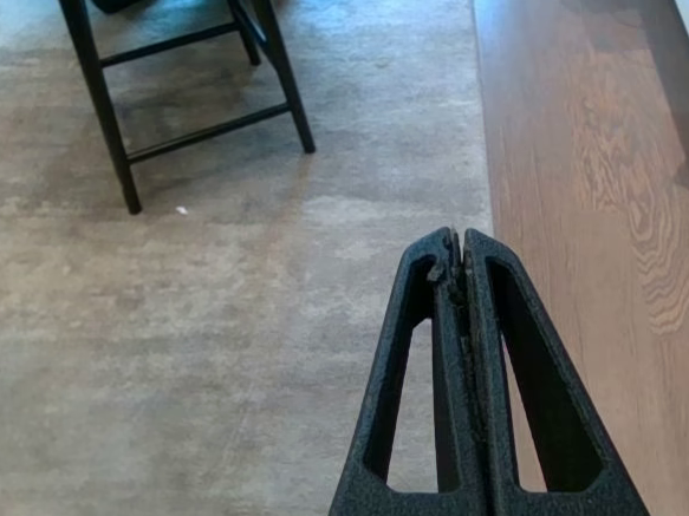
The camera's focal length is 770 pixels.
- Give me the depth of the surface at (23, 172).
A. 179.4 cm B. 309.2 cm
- A
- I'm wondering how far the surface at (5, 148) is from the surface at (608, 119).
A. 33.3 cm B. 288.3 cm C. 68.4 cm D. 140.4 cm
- D
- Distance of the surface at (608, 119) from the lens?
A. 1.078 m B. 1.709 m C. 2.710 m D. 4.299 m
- B
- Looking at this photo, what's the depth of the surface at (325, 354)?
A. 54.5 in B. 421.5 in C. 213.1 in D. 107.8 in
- A
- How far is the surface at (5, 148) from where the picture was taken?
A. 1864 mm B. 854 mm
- A
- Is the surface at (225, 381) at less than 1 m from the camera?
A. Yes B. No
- B
